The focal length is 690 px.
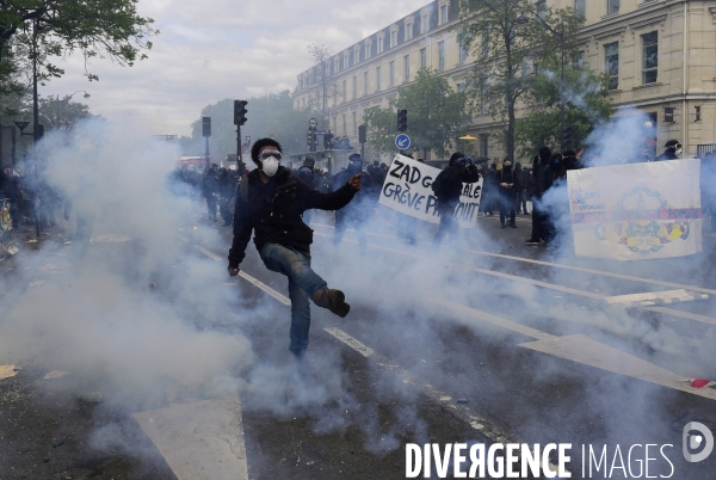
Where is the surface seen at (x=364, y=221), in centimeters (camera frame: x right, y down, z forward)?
(11, -32, 1210)

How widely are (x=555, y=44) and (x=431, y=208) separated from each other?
23.6 m

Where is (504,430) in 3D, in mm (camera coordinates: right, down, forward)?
(815, 1061, 3871)

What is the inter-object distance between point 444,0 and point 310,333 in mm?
32522

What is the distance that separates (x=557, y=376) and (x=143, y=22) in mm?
20418

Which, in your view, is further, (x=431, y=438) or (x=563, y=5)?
(x=563, y=5)

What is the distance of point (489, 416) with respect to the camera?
4105 millimetres

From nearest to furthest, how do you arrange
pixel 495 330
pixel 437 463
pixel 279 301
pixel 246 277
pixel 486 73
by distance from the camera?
pixel 437 463, pixel 495 330, pixel 279 301, pixel 246 277, pixel 486 73

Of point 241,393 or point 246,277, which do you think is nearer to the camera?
point 241,393

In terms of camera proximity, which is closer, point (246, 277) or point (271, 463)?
point (271, 463)

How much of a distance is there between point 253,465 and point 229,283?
621 centimetres

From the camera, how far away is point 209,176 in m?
22.7

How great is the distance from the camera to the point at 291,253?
4691 mm

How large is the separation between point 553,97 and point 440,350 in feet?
77.9

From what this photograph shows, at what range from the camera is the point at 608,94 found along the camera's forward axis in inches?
1166

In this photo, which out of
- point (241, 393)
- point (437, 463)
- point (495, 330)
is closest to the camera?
point (437, 463)

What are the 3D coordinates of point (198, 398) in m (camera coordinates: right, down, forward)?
(-1.04, 1.03, 4.53)

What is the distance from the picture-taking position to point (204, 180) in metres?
22.9

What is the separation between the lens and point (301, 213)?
486 centimetres

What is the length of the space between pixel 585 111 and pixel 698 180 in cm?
1775

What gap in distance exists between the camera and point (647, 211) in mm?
9891

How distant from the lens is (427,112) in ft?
141

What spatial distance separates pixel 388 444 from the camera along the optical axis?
12.2 feet
